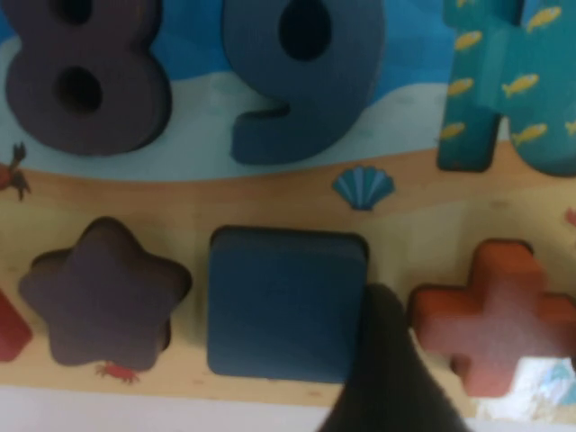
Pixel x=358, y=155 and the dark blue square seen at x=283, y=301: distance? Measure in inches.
1.4

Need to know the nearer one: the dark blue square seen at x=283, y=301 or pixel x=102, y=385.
dark blue square seen at x=283, y=301

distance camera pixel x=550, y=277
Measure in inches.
4.6

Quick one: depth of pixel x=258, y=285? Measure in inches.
4.5

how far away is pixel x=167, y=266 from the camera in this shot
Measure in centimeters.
12.0

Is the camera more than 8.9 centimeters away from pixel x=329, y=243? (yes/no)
yes

